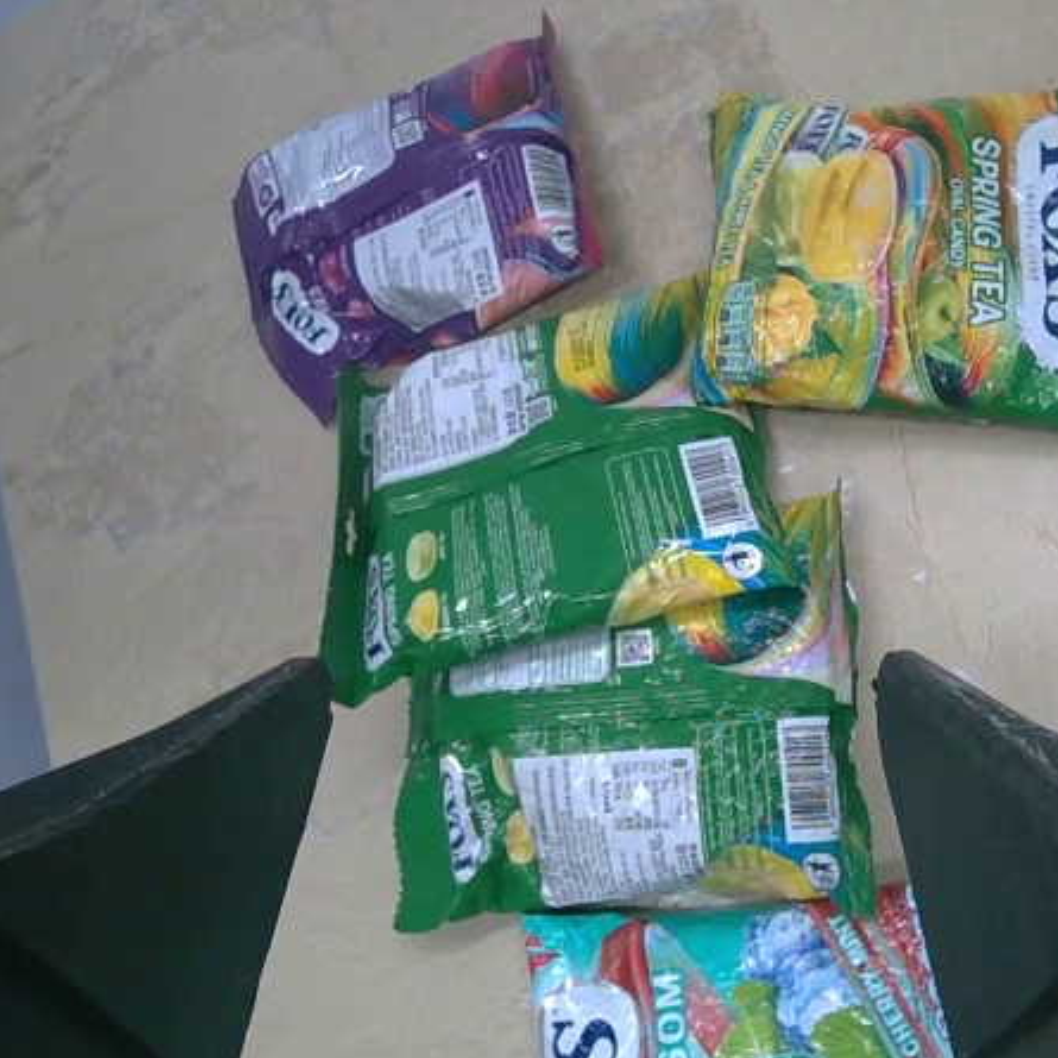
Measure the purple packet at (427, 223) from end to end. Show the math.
True size ≈ 14.8 cm
Opposite edges: (254, 305), (575, 155)
Apparent size = √((575 - 254)² + (305 - 155)²) = 354 px
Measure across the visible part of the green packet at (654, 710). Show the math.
True size ≈ 15.1 cm
Opposite edges: (412, 722), (851, 701)
Apparent size = √((851 - 412)² + (722 - 701)²) = 440 px
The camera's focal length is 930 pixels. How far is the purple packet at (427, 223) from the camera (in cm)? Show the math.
Depth = focal length × true size / apparent size = 930 × 14.8 / 354 = 38.9 cm
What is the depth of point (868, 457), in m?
0.327
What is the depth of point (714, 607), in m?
0.295
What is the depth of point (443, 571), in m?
0.308
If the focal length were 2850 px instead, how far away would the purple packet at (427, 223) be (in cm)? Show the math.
Depth = focal length × true size / apparent size = 2850 × 14.8 / 354 = 119.2 cm
